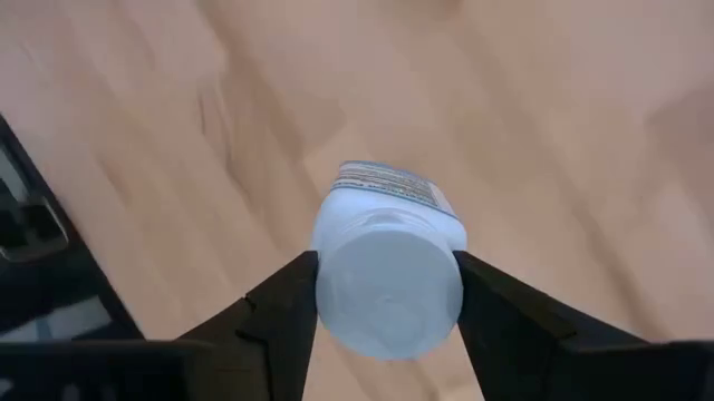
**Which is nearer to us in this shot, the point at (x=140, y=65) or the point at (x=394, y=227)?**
The point at (x=394, y=227).

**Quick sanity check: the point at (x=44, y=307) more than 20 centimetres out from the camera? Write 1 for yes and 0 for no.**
1

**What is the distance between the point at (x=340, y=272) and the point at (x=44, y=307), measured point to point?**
30.3 centimetres.

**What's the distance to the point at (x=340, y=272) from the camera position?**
9.2 centimetres.

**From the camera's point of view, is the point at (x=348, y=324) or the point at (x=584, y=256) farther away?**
The point at (x=584, y=256).

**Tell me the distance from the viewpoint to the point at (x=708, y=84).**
18.4 centimetres.

